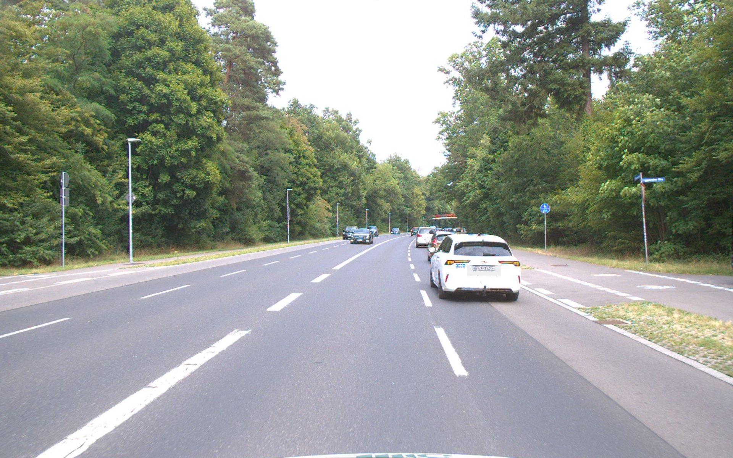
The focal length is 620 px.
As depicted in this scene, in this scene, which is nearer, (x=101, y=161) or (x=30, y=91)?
(x=30, y=91)

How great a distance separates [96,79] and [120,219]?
7353 mm

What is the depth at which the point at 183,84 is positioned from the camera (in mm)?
34968

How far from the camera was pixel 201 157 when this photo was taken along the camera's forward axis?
38.4 metres

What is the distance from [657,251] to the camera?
2630cm

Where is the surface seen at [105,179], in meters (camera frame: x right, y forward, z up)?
(-13.53, 31.27, 2.20)

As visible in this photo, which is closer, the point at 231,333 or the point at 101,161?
the point at 231,333

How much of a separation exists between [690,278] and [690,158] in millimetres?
6662

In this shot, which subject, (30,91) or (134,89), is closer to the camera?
(30,91)

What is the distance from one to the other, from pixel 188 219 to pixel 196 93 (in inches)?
297

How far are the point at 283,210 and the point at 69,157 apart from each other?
50780mm

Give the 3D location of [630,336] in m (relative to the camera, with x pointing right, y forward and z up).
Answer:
(3.90, 9.32, -1.61)

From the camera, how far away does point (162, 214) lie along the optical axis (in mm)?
37450

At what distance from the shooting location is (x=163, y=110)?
35.7 metres

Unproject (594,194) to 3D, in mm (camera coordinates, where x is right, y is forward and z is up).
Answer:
(10987, 30550, 1467)

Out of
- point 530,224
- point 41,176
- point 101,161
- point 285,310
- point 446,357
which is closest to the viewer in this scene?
point 446,357

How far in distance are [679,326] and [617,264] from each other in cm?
1571

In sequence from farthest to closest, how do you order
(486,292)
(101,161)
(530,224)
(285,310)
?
(530,224), (101,161), (486,292), (285,310)

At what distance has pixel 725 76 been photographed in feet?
76.3

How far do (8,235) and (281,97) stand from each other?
161ft

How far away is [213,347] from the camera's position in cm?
788

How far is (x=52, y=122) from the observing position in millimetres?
24734

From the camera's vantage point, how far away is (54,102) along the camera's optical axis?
1165 inches
